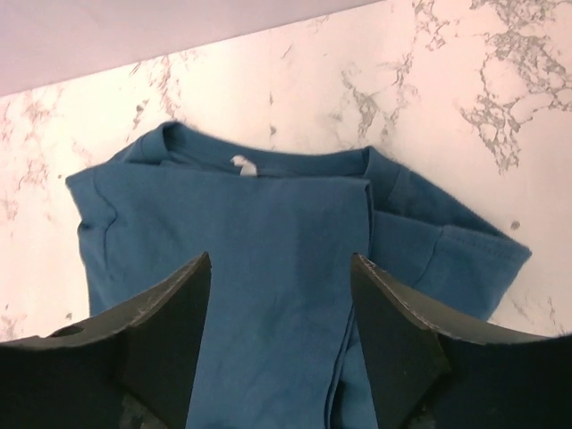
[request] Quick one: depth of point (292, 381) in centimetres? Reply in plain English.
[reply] The depth is 21.3 centimeters.
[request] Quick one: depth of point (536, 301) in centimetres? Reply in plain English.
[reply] The depth is 19.0 centimeters.
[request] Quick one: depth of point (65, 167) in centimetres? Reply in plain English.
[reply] The depth is 32.9 centimeters.
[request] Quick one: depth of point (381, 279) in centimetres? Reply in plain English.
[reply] The depth is 11.3 centimeters.
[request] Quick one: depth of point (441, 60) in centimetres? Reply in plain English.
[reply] The depth is 23.2 centimeters.
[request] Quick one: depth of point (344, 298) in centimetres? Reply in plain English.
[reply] The depth is 20.7 centimeters.
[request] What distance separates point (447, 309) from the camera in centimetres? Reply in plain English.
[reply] Its depth is about 8.9 centimeters.
